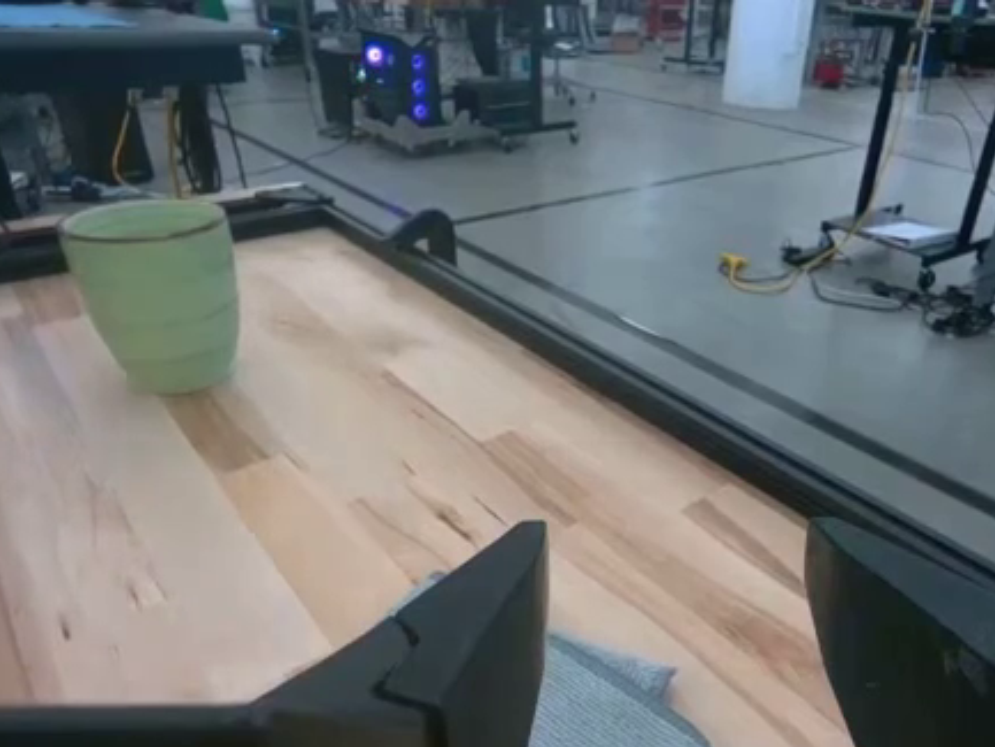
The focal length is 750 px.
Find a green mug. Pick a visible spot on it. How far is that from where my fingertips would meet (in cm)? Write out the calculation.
Where the fingertips would meet: at (679, 543), depth ~ 10.9 cm
Green mug: at (148, 249), depth ~ 41.1 cm
Ahead = object depth - fingertip depth = 41.1 - 10.9 = 30.2 cm
Right of the fingertips ~ -26.6 cm
Down from the fingertips ~ -11.1 cm
Straight-line distance = sqrt(ahead**2 + right**2 + down**2) = sqrt(30.2**2 + (-26.6)**2 + (-11.1)**2) = 41.7 cm
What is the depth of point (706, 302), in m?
2.799
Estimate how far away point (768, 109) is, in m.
5.666
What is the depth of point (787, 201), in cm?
399.0
